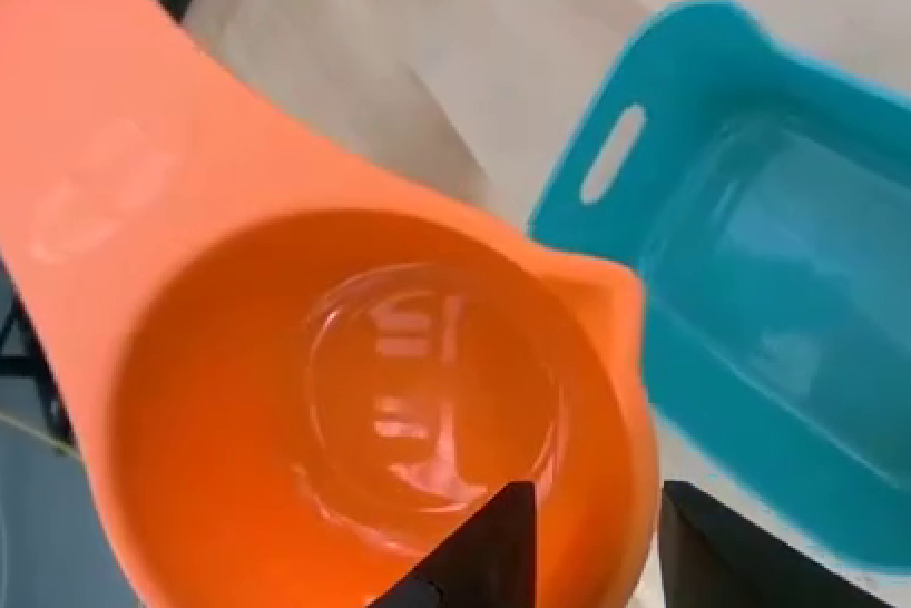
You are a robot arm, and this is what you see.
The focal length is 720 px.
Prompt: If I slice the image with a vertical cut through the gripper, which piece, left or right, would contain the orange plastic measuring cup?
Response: left

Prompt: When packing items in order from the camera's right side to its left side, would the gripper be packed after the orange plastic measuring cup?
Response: no

